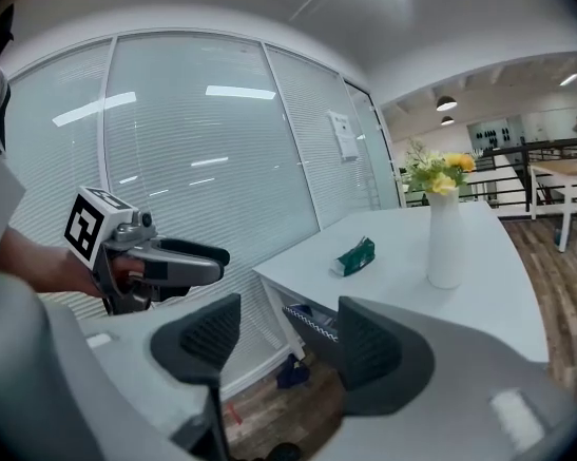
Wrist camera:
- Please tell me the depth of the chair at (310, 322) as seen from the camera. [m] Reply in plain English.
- The chair at (310, 322) sits about 0.299 metres away.
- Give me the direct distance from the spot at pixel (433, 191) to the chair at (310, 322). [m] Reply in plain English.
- Close to 0.368 metres.
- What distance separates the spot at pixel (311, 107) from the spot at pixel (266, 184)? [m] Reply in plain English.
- Around 0.885 metres, point to point.
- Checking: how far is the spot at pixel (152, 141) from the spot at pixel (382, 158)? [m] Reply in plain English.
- 2.570 metres or so.
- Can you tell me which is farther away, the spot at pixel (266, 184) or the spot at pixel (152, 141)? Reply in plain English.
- Farther: the spot at pixel (266, 184)
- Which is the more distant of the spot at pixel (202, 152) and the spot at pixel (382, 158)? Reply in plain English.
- It's the spot at pixel (382, 158).
